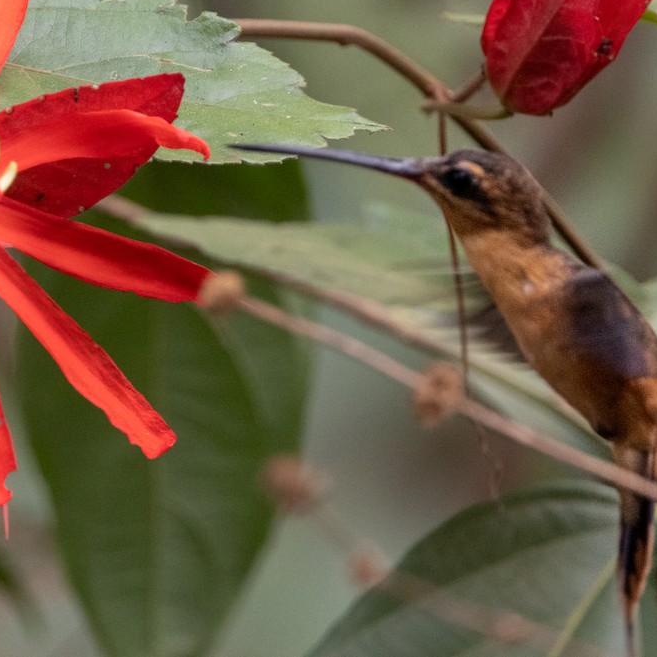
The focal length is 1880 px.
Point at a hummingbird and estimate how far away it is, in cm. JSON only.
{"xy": [560, 325], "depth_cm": 23.7}
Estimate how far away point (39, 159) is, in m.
0.196
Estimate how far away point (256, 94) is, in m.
0.207
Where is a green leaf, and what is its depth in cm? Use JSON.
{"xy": [118, 49], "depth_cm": 21.0}
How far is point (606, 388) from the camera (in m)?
0.243
